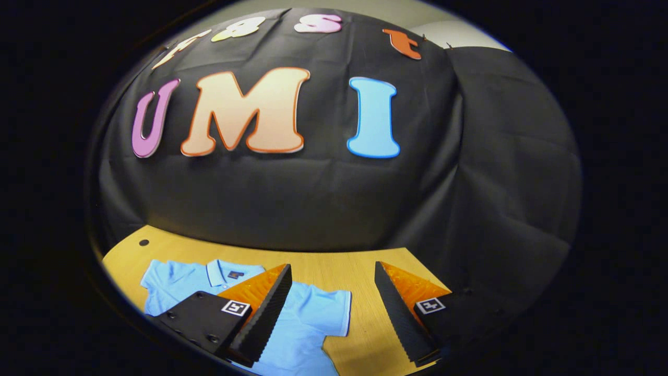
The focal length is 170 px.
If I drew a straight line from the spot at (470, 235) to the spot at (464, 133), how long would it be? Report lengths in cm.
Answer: about 52.6 cm
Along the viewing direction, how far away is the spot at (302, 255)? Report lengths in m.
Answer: about 0.471 m
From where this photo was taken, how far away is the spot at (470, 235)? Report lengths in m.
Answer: about 0.537 m
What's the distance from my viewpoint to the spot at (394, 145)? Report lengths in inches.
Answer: about 18.5 in
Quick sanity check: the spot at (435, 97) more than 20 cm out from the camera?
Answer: yes
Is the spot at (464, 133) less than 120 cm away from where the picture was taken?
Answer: yes
